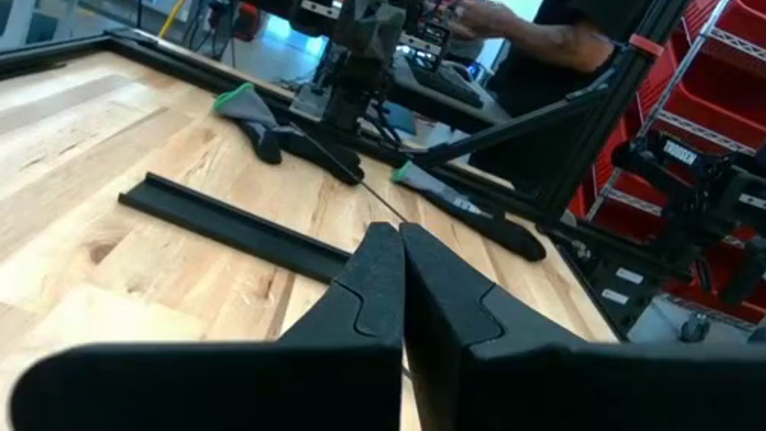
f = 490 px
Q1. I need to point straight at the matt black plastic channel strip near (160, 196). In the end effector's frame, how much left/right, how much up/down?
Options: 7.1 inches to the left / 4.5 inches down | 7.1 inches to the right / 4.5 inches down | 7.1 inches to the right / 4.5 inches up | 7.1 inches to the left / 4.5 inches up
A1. 7.1 inches to the left / 4.5 inches down

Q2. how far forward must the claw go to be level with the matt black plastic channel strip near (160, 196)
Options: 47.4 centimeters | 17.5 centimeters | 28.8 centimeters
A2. 28.8 centimeters

